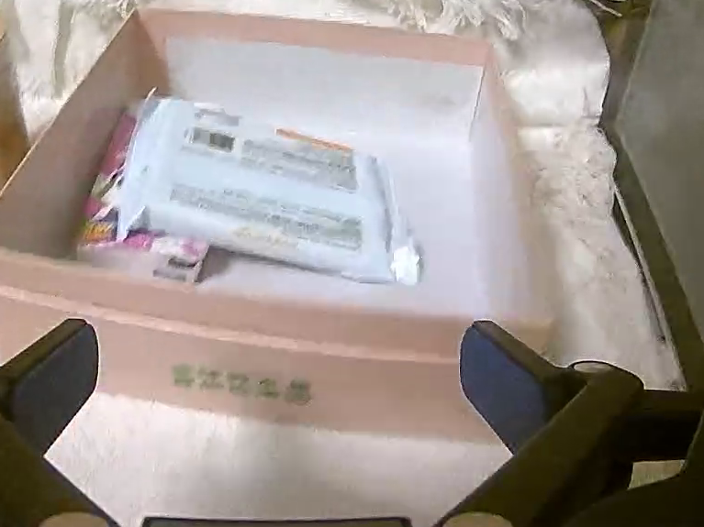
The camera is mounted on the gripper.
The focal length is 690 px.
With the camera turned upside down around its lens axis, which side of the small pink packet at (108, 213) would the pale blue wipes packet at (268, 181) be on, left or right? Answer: left
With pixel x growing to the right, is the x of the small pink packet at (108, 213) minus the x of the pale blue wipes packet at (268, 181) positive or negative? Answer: negative
